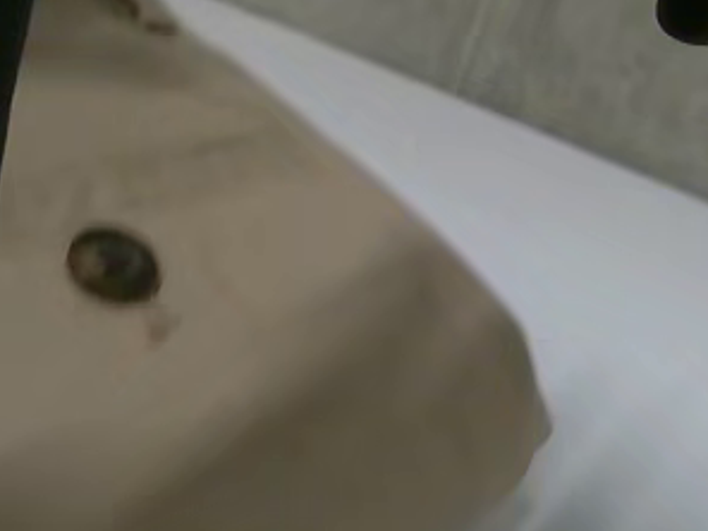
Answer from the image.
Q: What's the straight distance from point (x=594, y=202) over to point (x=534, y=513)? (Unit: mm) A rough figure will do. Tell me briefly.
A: Looks like 243 mm.
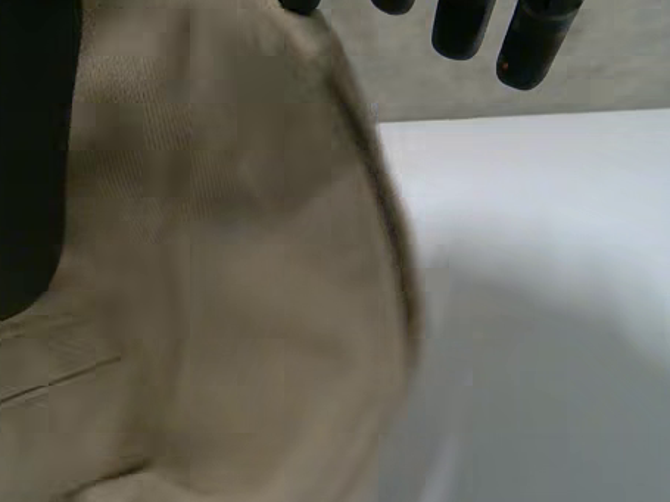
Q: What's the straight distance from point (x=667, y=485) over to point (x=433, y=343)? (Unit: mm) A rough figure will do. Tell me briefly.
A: Looks like 115 mm.
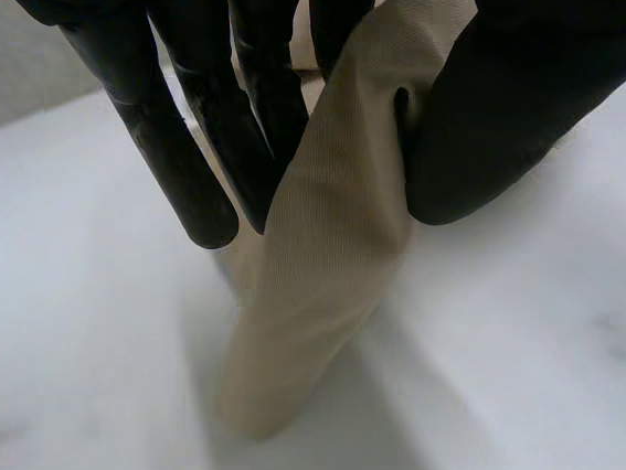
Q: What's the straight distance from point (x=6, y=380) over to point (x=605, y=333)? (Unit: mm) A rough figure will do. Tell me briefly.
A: Looks like 297 mm.
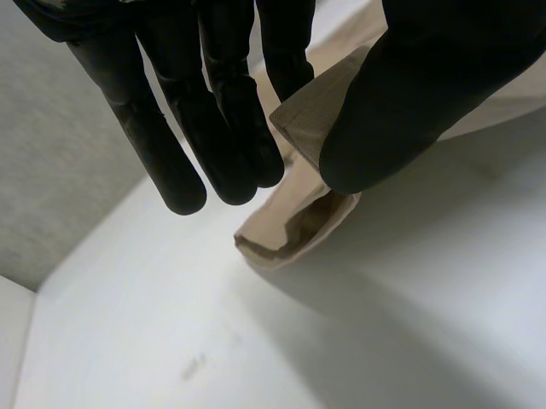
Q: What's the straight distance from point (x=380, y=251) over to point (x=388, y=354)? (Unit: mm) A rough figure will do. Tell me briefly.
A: Looks like 74 mm.
